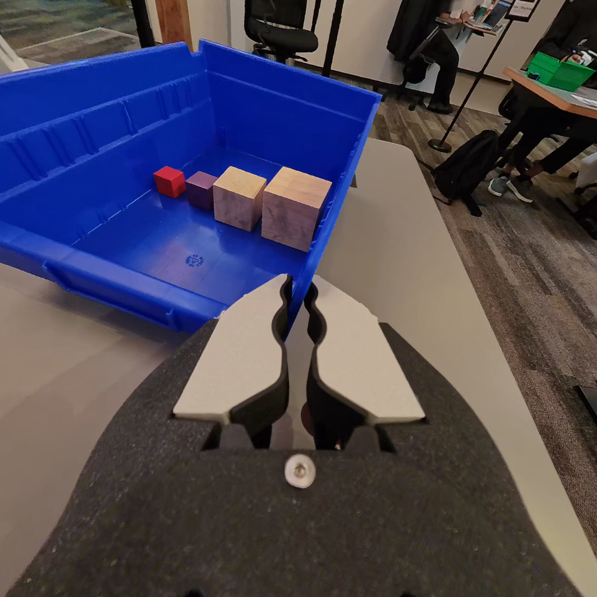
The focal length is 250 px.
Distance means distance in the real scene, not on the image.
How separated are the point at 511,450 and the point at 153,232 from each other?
12.90 inches

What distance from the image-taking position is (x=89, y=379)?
0.507 feet

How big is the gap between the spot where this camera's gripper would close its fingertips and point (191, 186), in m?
0.174

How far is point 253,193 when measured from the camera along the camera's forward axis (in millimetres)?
220

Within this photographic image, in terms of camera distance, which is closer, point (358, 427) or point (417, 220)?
point (358, 427)

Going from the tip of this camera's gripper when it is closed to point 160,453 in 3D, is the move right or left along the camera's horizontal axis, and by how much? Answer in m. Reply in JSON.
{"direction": "left", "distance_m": 0.031}

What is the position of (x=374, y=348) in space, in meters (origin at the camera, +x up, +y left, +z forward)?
(-0.016, -0.025, 0.083)

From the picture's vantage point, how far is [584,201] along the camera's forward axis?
234.2 centimetres

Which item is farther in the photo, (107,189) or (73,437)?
(107,189)

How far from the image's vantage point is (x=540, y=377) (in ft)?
3.579

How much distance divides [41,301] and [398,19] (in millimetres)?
4326

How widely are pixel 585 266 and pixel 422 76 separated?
3.092 meters

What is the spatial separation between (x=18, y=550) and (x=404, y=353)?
7.27 inches

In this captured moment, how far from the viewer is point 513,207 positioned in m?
2.042

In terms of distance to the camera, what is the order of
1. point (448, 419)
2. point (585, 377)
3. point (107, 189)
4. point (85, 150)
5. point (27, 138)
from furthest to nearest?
1. point (585, 377)
2. point (107, 189)
3. point (85, 150)
4. point (27, 138)
5. point (448, 419)

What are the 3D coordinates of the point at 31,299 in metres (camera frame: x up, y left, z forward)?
(-0.001, 0.189, 0.178)

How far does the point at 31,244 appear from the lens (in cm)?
13.4

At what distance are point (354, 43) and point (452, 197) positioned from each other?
2.876 metres

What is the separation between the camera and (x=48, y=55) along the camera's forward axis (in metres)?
2.236

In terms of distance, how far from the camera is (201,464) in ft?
0.164

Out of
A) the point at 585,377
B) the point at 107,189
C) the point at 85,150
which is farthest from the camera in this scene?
the point at 585,377

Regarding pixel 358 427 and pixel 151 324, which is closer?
pixel 358 427

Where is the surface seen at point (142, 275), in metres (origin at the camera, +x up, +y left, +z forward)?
(0.012, 0.086, 0.138)

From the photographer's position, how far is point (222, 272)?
0.706ft

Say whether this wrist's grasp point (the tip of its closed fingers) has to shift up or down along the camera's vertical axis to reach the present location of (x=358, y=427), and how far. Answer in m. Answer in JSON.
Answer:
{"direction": "down", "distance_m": 0.041}

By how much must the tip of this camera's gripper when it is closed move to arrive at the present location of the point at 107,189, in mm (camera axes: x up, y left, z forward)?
(85, 168, 76)

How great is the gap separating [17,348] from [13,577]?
11.6 centimetres
